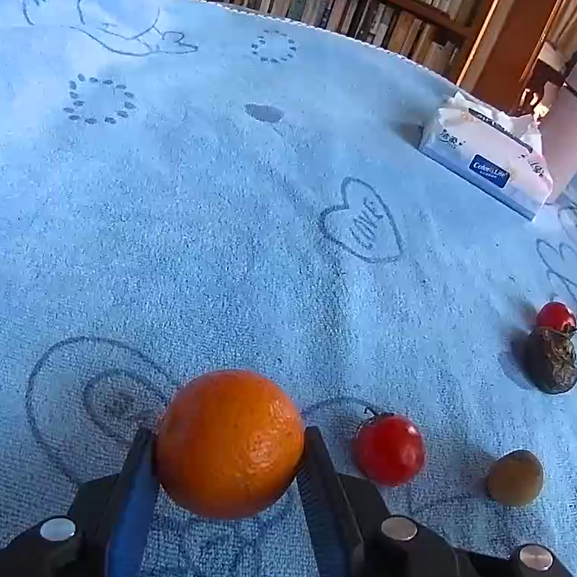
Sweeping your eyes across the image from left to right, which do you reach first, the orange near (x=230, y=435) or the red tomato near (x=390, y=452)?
The orange
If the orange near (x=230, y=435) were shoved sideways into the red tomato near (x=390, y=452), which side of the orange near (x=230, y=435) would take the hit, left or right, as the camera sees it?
Right
